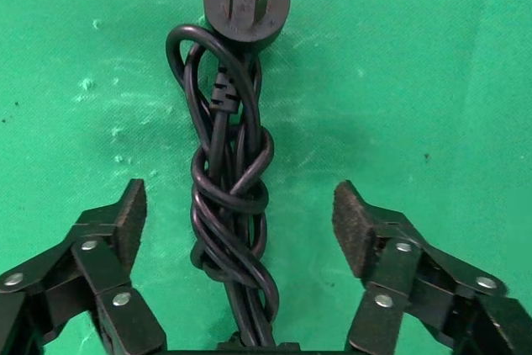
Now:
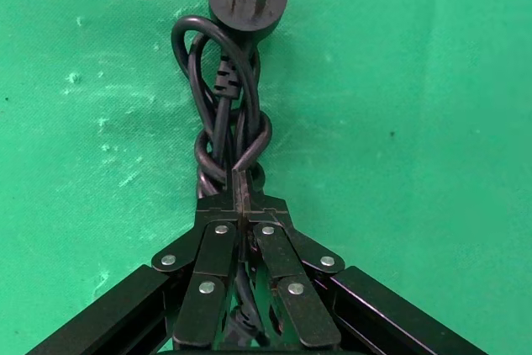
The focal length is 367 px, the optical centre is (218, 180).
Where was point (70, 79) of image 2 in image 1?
[83, 85]
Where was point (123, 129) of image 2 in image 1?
[137, 139]
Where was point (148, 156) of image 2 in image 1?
[163, 170]
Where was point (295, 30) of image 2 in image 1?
[326, 41]
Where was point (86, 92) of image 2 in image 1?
[99, 99]
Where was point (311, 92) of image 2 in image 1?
[340, 108]
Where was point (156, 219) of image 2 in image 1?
[169, 237]
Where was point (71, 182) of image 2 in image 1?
[81, 194]
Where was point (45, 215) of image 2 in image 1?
[52, 227]
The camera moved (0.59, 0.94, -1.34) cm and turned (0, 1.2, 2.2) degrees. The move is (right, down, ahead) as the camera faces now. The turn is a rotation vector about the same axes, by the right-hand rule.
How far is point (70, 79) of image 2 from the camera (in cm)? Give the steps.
In image 1: (83, 85)
Lens distortion: small
With the camera's turn undone = (83, 85) rotated by (0, -1.2, -2.2) degrees = (71, 90)
Parallax in y = 90 − 79 = 11 px
Pixels from centre = 90 − 180 = -90 px
Depth = (focal length × move down − pixels from centre × move ahead) / parallax = (367 × 0.94 − (-90) × (-1.34)) / 11 = (344.98 − 120.6) / 11 = 224.38 / 11 = 20.4 cm
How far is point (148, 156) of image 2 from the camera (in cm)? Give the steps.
In image 1: (163, 170)
Lens distortion: small
With the camera's turn undone = (163, 170) rotated by (0, -1.2, -2.2) degrees = (155, 172)
Parallax in y = 172 − 156 = 16 px
Pixels from centre = 172 − 180 = -8 px
Depth = (focal length × move down − pixels from centre × move ahead) / parallax = (367 × 0.94 − (-8) × (-1.34)) / 16 = (344.98 − 10.72) / 16 = 334.26 / 16 = 20.9 cm
